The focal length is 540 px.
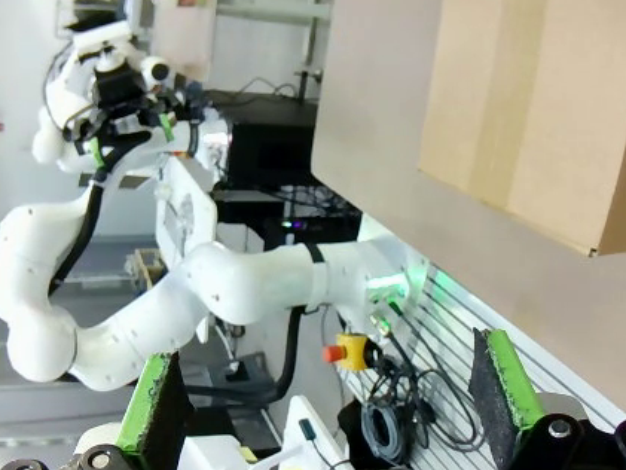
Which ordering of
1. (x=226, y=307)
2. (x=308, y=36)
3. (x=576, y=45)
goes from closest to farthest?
(x=576, y=45) → (x=226, y=307) → (x=308, y=36)

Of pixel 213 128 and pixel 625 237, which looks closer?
pixel 625 237

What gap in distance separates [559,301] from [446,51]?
289 millimetres

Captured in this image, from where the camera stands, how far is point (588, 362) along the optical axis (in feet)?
1.649

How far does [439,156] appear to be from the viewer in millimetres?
549

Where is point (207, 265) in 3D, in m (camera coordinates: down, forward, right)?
(0.049, 0.850, -0.168)

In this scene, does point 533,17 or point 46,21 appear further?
point 46,21

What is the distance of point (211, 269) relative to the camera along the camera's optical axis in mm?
845

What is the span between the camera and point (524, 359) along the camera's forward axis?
754 mm

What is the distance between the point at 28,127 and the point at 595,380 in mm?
5592

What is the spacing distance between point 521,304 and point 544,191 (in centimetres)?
20.9

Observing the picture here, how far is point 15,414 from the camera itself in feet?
11.075

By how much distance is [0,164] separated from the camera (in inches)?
194.13

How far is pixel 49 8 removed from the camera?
454.6 cm

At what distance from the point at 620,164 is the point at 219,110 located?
5.757ft

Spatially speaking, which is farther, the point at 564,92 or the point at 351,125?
the point at 351,125

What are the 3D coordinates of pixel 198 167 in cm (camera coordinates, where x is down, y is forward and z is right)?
(-27.1, 212.9, -45.9)

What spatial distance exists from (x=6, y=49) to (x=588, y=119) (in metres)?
5.534

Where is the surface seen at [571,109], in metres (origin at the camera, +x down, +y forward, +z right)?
(-0.100, 0.392, 0.207)

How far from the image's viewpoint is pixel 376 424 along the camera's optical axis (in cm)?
103.5

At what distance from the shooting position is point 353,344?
1.088m

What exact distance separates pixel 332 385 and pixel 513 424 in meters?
2.762

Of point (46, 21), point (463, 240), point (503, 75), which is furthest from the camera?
point (46, 21)
